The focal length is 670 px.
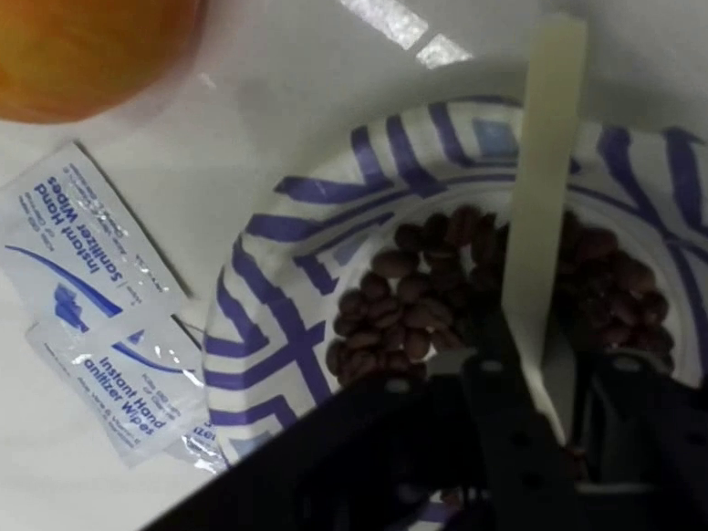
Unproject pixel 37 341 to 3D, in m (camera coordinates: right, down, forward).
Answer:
(-0.104, 0.025, 0.229)

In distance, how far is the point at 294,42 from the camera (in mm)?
170

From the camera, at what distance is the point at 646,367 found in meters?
0.124

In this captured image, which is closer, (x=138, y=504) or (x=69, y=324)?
(x=69, y=324)

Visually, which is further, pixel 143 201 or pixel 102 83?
pixel 143 201

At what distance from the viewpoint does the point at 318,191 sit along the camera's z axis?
0.159 meters

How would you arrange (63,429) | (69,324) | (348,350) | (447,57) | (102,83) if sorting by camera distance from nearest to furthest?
(102,83) → (447,57) → (348,350) → (69,324) → (63,429)

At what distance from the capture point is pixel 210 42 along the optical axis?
17.5 cm

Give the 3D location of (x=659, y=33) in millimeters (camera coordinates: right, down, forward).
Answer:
(72, -55, 152)

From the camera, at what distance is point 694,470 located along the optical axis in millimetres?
88

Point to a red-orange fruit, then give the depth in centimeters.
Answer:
[16,26], 12.1 centimeters

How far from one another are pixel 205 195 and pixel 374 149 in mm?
62

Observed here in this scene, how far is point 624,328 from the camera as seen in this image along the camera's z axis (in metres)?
0.176

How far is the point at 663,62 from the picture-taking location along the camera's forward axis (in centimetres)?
15.4

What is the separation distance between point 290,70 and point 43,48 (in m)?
0.063

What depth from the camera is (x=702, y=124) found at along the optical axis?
15.8 cm

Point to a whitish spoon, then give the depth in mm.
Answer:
(547, 146), 140 mm

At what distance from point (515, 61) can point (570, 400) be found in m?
0.082

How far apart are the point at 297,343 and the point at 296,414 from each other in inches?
0.91
